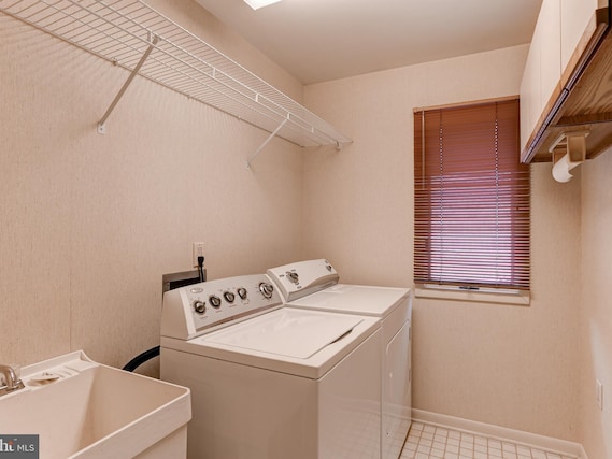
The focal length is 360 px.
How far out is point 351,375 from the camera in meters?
1.35

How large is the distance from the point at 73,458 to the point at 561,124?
1.76 m

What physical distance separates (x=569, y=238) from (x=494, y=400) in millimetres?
1164

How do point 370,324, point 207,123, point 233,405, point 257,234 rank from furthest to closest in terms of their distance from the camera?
point 257,234
point 207,123
point 370,324
point 233,405

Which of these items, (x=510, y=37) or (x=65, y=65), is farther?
(x=510, y=37)

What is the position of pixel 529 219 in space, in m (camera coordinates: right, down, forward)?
(1.44, -0.06, 2.28)

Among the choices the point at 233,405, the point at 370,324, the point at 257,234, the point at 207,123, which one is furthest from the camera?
the point at 257,234

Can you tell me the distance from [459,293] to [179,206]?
1913 millimetres

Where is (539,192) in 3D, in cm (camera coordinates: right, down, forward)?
(149, -23, 226)

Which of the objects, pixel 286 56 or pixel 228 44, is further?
pixel 286 56

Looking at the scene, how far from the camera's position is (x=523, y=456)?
217 centimetres

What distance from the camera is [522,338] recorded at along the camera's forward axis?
2302 mm

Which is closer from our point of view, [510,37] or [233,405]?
[233,405]

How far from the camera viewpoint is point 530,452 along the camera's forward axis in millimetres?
2212

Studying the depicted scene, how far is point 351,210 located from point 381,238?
32cm

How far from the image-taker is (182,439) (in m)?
1.05

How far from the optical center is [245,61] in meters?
2.23

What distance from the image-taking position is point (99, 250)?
4.58ft

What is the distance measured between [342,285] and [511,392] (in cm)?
130

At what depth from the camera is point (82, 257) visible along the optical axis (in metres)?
1.34

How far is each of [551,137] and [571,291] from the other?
115cm

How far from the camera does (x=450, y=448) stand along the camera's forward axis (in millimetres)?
2235

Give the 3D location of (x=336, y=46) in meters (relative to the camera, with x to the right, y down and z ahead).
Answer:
(0.20, -1.20, 2.34)
